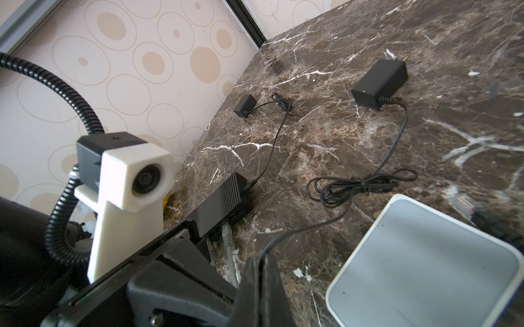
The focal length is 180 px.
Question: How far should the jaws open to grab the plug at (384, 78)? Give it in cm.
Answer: approximately 4.1 cm

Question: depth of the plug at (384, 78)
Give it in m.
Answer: approximately 0.209 m

